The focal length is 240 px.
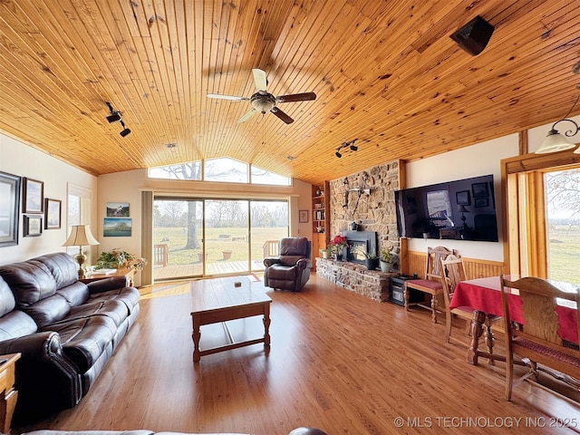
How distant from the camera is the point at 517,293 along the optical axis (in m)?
2.17

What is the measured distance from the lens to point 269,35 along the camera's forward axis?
2.05 meters

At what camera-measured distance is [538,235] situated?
9.75 ft

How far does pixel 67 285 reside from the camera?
2.94m

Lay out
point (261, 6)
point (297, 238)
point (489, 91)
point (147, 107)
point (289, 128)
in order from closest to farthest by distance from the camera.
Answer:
point (261, 6) < point (489, 91) < point (147, 107) < point (289, 128) < point (297, 238)

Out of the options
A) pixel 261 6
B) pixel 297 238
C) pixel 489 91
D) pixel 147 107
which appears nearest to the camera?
pixel 261 6

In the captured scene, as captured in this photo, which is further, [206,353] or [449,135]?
[449,135]

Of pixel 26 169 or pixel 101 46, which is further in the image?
pixel 26 169

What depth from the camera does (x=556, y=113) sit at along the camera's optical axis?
2533 mm

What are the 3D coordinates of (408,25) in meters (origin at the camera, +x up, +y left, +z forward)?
(1.44, -0.89, 1.80)

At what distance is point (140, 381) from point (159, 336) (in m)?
0.89

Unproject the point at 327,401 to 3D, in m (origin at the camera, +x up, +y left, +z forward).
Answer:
(-1.43, -0.29, 1.87)

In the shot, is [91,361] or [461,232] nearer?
[91,361]

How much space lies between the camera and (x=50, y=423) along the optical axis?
166 cm

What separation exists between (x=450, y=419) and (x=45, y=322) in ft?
11.4

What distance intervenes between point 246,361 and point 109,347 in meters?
1.33

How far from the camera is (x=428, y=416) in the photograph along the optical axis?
172cm

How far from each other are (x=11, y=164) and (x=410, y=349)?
4.98 meters

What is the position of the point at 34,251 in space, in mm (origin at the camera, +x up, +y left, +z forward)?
(-451, 3387, 3191)

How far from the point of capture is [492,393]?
1.94 meters

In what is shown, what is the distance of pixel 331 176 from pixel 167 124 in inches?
156

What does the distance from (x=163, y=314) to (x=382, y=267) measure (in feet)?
12.5

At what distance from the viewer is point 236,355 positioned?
2.56 meters
